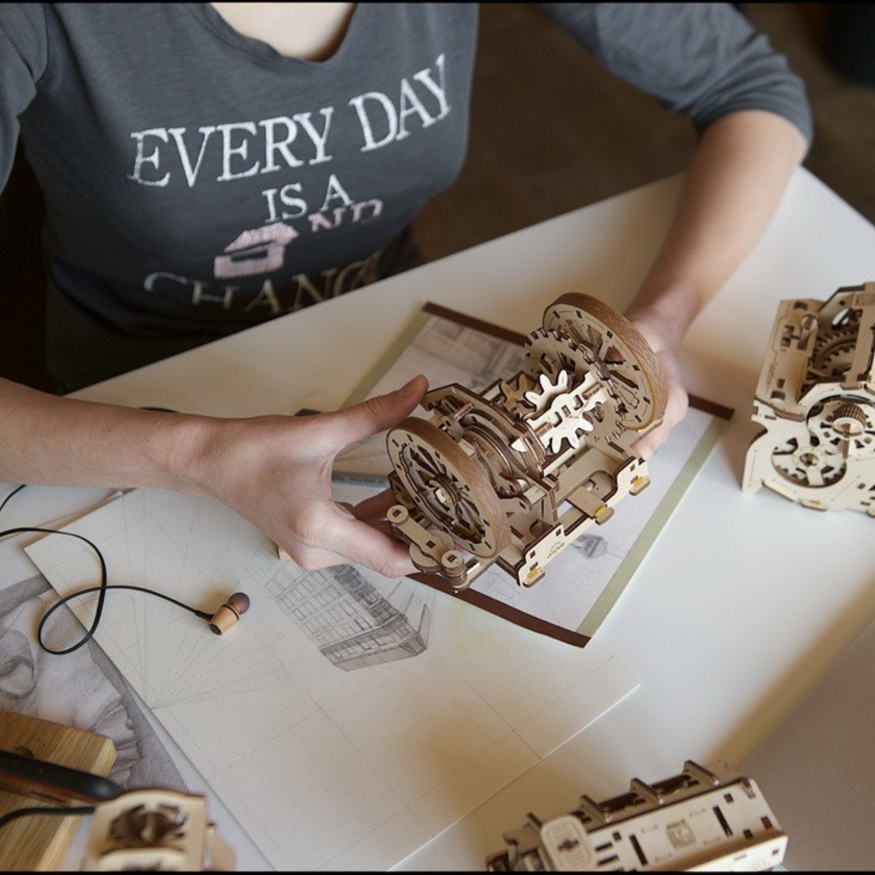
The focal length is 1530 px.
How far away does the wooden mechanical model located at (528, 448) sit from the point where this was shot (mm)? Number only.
814
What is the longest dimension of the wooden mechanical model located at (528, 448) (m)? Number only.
0.175
